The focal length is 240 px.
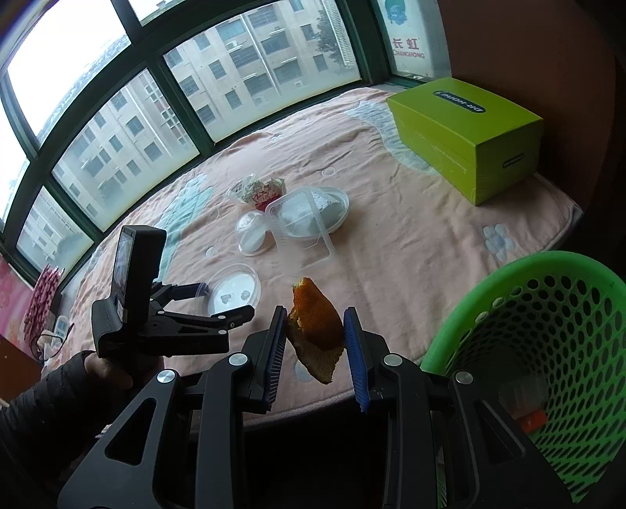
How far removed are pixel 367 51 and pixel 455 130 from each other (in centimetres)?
64.4

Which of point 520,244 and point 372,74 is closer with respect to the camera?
point 520,244

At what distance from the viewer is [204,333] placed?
6.97 inches

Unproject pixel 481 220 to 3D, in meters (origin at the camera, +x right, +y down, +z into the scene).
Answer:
(0.191, -0.037, 0.227)

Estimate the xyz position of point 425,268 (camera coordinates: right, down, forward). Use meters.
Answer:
(0.109, 0.015, 0.221)

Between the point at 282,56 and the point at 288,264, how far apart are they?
27.18 inches

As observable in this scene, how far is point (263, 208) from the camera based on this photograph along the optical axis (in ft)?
1.151

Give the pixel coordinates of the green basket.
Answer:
[547, 352]

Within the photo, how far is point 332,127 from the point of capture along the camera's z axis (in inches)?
19.78

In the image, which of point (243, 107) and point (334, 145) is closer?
point (334, 145)

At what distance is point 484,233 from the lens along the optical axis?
0.710 feet

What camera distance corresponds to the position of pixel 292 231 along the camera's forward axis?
291mm

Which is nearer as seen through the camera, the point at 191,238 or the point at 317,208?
the point at 317,208

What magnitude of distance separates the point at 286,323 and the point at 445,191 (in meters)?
0.266

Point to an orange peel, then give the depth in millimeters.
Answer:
(315, 329), 111 millimeters

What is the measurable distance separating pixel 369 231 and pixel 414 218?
56mm

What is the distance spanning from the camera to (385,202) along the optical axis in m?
0.296

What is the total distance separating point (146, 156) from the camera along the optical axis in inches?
24.86

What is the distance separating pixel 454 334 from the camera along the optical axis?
0.147 metres
